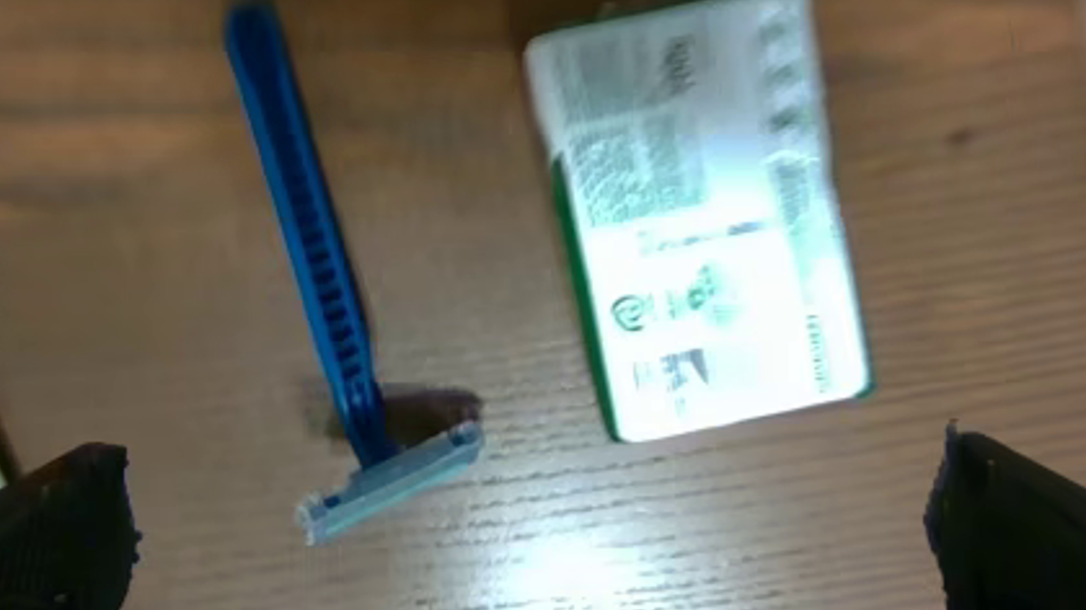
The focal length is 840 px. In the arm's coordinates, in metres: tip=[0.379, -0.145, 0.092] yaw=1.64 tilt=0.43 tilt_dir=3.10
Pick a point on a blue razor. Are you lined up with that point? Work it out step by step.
Blue razor: pixel (396, 471)
Where the gripper would land: (488, 322)
Error right in the picture ≈ -0.019 m
Error up in the picture ≈ -0.030 m
Picture right, in the arm's axes = (cos(yaw), sin(yaw)) = (cos(1.64), sin(1.64)) = (-0.069, 0.998)
Picture up, in the arm's axes = (-sin(yaw), cos(yaw)) = (-0.998, -0.069)
Move = error right × picture right + error up × picture up = -0.019 × (-0.069, 0.998) + (-0.030) × (-0.998, -0.069) = (0.031, -0.017) m
Target = tip + move = (0.379, -0.145) + (0.031, -0.017) = (0.410, -0.162) m
Length of the move = √(0.031² + (-0.017)²) = 0.035 m
Lined up (within 0.02 m)? 0.035 ≥ 0.02, so no
